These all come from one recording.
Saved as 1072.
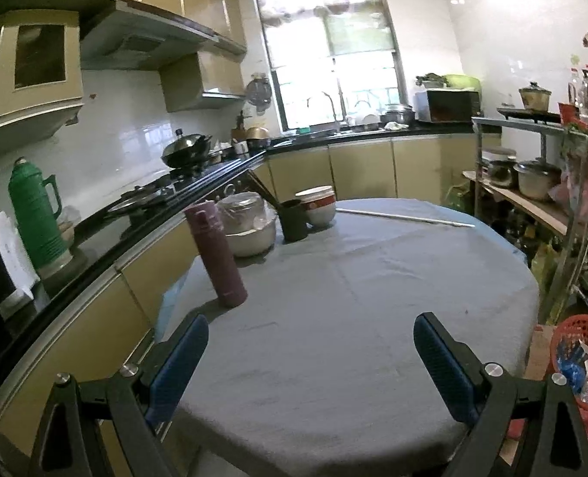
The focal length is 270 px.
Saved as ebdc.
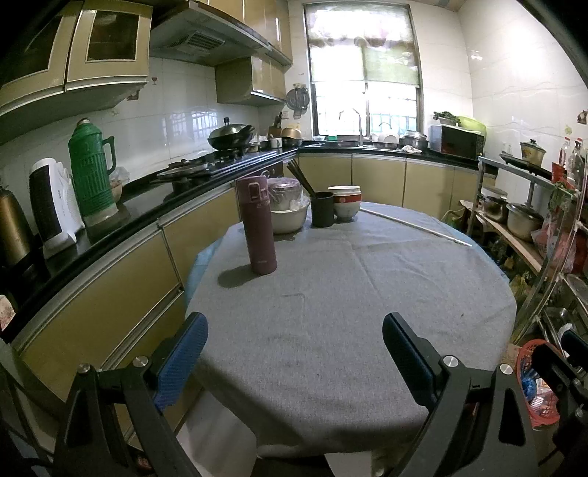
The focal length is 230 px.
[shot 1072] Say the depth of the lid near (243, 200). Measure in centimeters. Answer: approx. 70.1 cm
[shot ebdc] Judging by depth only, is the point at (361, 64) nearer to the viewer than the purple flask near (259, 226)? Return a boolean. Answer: false
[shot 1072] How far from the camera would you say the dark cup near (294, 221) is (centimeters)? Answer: approx. 74.9 cm
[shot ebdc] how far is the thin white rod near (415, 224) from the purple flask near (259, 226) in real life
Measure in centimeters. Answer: approx. 57.0 cm
